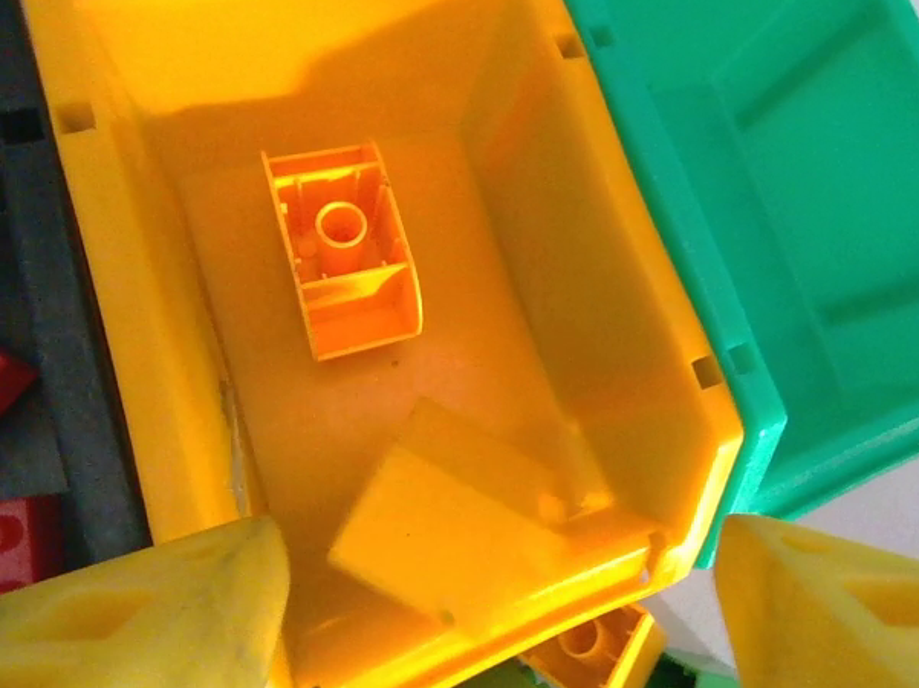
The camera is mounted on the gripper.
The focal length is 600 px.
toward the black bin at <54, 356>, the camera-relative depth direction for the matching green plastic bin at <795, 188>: closer
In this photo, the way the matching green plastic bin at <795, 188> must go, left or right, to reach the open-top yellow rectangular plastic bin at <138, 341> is left.
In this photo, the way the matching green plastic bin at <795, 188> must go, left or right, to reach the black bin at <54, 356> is left.
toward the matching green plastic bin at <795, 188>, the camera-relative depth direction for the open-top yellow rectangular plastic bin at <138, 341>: farther
